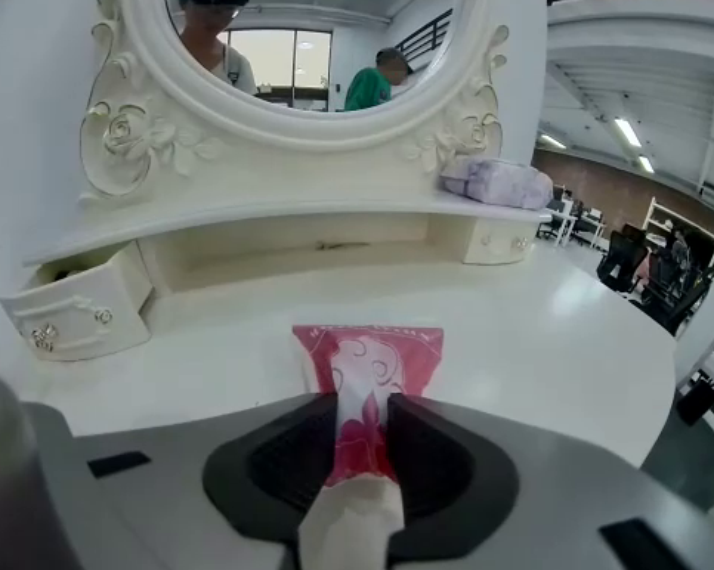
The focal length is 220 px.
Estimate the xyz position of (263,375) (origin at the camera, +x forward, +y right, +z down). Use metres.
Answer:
(0.141, -0.064, 0.062)

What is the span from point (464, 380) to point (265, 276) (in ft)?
0.758

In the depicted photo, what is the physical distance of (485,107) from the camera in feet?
0.932

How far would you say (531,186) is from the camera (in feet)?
0.873

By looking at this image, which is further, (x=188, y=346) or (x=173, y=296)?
(x=173, y=296)

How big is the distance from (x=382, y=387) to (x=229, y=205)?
0.621 ft

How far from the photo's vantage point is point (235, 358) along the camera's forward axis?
151 millimetres

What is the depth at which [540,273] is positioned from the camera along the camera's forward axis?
30.7 centimetres

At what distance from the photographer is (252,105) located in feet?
0.681

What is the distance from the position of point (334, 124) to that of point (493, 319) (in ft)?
0.976

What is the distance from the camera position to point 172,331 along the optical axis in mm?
168

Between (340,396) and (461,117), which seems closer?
(340,396)

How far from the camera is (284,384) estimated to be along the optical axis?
137 mm

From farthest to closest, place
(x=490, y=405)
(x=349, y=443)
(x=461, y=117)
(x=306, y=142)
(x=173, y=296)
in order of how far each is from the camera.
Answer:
(x=461, y=117) > (x=306, y=142) > (x=173, y=296) > (x=490, y=405) > (x=349, y=443)

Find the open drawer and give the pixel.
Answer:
(70,315)

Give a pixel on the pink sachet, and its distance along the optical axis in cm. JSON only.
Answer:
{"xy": [370, 362], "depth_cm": 11.1}

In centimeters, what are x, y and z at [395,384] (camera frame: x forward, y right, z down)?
(10.7, 1.9, 5.1)

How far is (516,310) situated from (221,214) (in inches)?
12.51

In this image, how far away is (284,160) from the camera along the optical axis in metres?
0.263
